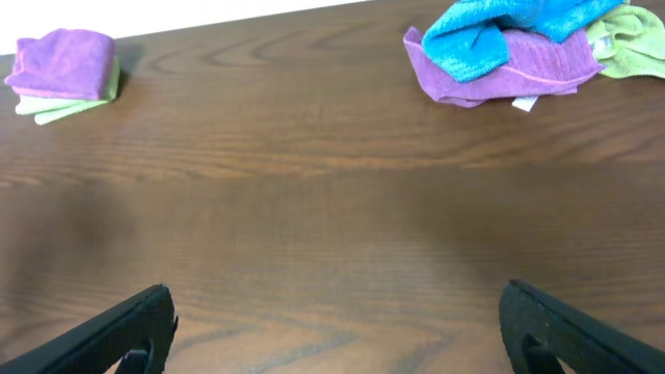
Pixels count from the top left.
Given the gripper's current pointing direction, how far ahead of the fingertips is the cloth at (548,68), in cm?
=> Approx. 32.0 cm
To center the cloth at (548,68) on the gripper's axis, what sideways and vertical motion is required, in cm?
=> 24.0 cm to the right; 3.6 cm up
